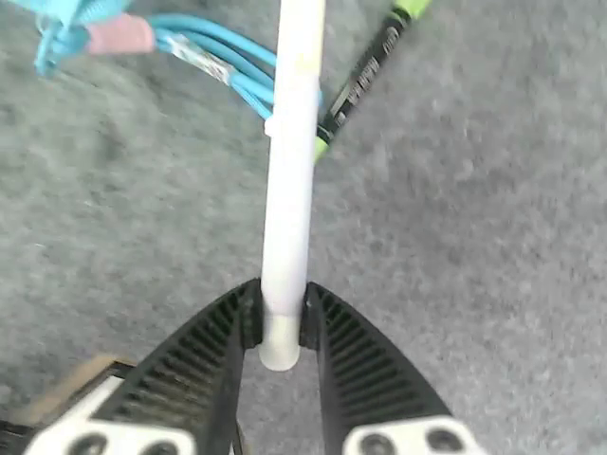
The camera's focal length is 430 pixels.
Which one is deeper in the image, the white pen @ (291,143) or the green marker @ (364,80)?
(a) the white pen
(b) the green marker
(b)
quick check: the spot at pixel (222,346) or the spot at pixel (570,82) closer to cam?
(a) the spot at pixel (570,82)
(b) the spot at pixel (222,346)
(b)
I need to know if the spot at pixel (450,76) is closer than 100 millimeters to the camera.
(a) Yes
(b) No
(b)
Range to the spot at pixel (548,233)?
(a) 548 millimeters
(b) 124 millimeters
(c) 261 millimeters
(c)
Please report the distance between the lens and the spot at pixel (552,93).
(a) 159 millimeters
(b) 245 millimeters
(b)
